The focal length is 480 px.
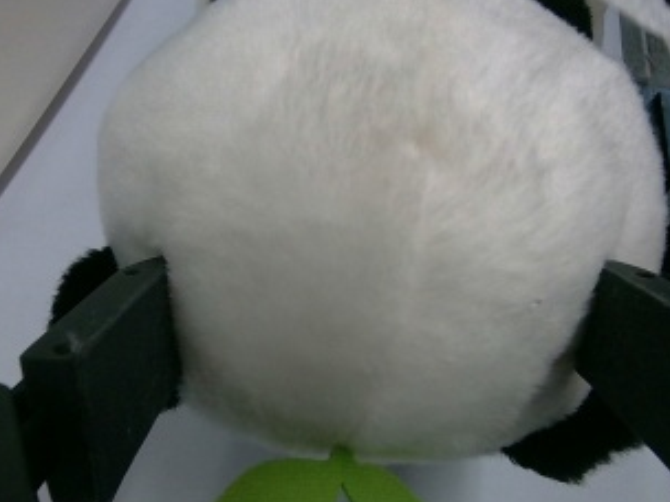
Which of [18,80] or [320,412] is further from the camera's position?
[18,80]

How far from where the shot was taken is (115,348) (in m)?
0.069

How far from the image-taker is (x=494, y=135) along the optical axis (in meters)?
0.076

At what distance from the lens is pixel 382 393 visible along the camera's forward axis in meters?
0.082

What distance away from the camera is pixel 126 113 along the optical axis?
0.291ft

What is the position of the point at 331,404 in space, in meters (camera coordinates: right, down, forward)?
(-0.001, 0.027, 0.085)

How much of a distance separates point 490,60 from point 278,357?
0.062m

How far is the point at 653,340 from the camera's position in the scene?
0.073 m

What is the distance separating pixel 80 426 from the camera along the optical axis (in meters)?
0.062

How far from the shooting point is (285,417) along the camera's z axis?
8.9cm

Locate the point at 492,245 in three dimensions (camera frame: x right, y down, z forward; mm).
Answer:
(25, -1, 76)

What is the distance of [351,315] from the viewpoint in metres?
0.079

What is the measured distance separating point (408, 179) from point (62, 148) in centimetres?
19.6

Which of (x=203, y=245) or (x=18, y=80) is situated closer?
(x=203, y=245)

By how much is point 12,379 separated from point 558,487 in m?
0.190

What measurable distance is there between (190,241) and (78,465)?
0.124ft

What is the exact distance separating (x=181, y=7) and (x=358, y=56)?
0.792 feet

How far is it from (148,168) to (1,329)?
0.422 feet

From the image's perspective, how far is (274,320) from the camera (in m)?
0.082

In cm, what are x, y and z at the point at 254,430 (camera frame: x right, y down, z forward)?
(-1.6, 3.5, 9.4)
